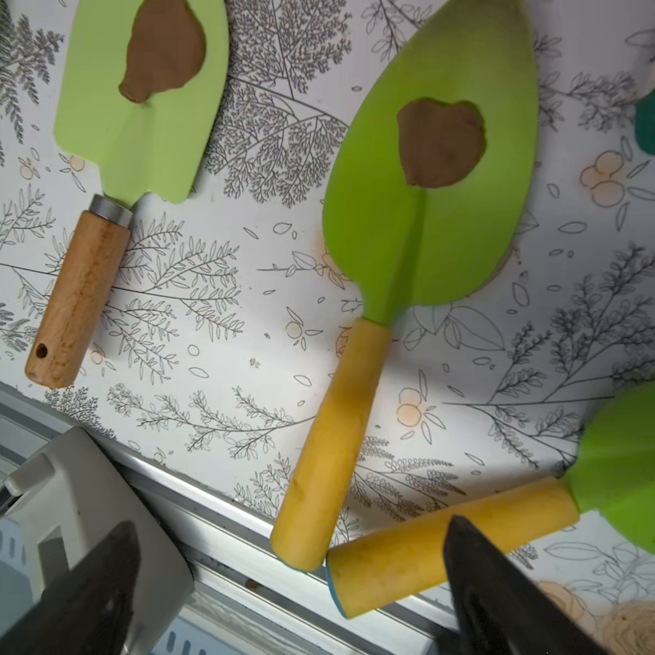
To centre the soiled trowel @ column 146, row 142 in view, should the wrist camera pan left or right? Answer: left
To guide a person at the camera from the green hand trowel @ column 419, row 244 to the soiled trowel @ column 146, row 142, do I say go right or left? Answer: left
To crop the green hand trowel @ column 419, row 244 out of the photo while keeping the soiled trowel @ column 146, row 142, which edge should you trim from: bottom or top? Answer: bottom
